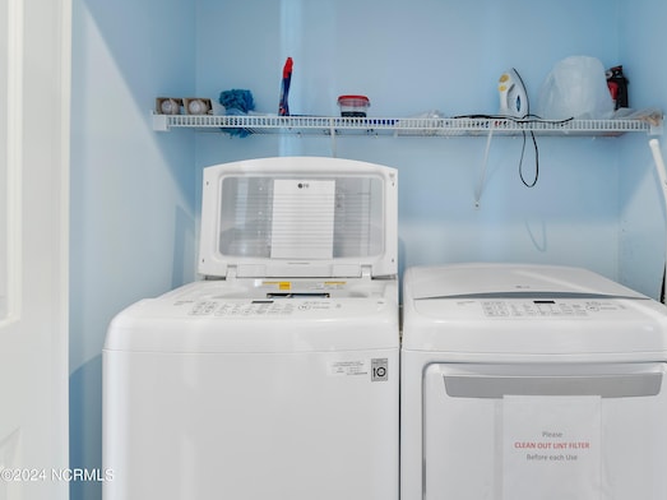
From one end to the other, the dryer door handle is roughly 1.5 ft.
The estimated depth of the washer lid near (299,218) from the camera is 5.5 ft.
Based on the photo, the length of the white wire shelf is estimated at 5.0 ft.
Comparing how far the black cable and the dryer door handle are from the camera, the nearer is the dryer door handle.
